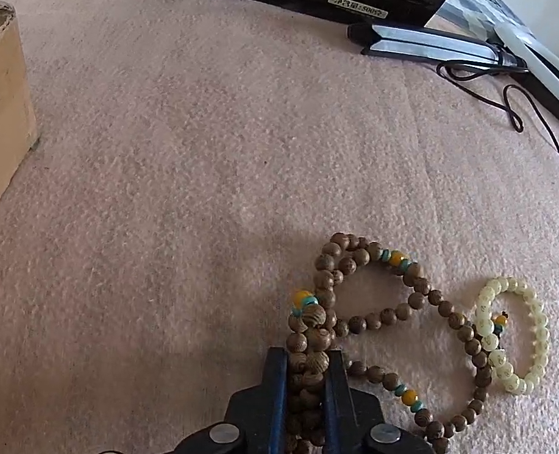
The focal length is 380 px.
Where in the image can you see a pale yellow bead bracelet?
[514, 333]

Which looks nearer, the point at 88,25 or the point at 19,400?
the point at 19,400

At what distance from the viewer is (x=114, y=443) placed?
9.1cm

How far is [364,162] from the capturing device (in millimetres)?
179

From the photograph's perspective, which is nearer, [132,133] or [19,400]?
[19,400]

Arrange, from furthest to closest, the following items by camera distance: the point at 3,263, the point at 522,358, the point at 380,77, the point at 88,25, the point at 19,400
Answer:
the point at 380,77
the point at 88,25
the point at 522,358
the point at 3,263
the point at 19,400

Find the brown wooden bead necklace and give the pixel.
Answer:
[365, 320]

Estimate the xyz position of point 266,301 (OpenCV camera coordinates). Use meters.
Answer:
(-0.005, 0.026, 0.129)

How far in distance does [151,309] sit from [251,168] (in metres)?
0.073

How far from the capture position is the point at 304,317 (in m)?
0.121

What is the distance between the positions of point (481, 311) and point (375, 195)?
7.1 cm

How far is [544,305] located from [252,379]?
0.528 ft

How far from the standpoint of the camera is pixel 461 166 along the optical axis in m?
0.204

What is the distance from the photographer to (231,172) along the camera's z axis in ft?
0.507

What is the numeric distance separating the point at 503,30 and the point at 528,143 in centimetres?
22.4

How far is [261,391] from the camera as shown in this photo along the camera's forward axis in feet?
0.293

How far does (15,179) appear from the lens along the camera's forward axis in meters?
0.127

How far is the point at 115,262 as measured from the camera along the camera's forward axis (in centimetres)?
12.2

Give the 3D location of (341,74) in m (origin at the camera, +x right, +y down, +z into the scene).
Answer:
(0.037, -0.096, 0.218)
